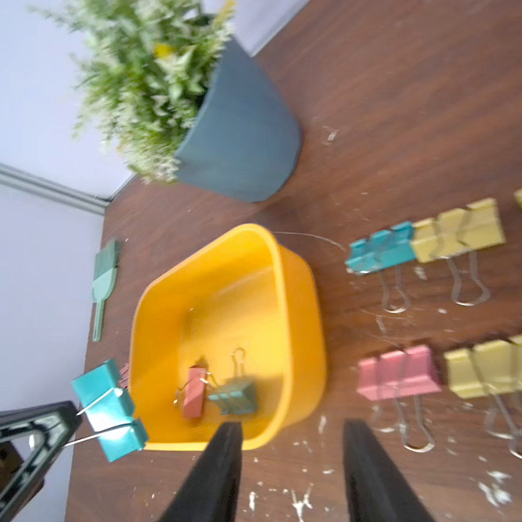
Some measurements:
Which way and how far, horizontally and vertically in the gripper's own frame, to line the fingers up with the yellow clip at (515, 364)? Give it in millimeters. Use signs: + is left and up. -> (-130, -30)
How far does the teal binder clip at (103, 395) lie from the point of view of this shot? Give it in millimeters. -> 175
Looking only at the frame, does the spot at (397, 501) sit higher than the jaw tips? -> no
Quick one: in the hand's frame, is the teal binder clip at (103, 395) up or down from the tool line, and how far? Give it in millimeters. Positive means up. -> -52
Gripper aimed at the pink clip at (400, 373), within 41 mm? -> no
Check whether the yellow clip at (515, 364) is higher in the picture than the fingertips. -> yes
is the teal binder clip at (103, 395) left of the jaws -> yes
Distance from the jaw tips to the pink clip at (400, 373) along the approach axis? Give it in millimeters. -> 89
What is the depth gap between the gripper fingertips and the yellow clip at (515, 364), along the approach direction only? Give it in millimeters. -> 65
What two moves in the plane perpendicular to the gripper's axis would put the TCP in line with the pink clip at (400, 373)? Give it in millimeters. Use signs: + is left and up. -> (-80, -60)
